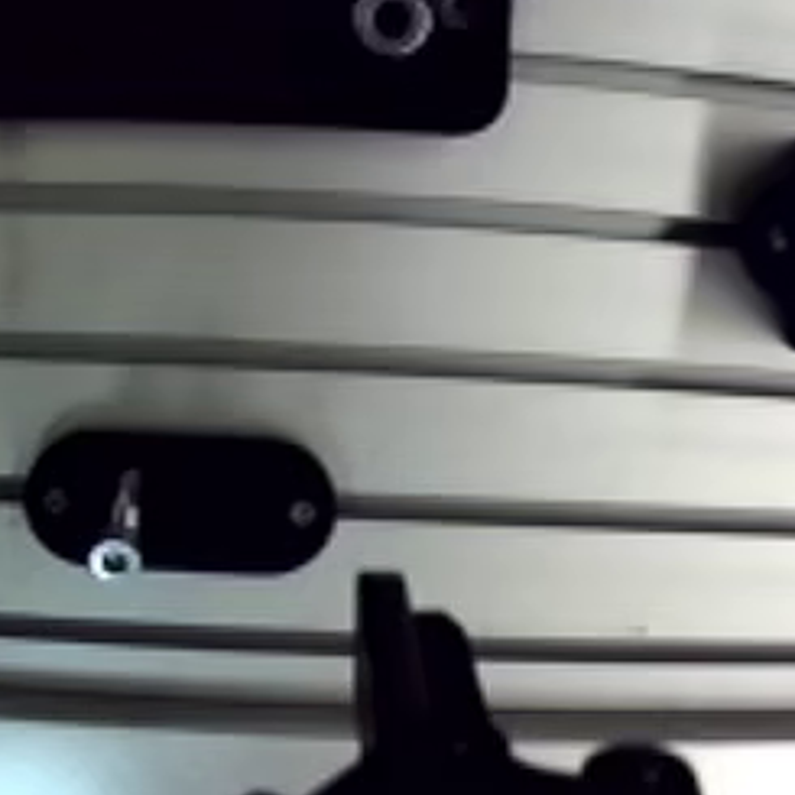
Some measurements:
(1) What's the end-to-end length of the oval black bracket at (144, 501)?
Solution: Roughly 10.4 centimetres.
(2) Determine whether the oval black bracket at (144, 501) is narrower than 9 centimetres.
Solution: Yes.
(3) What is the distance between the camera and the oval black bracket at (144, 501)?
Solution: I'd say 40.3 centimetres.
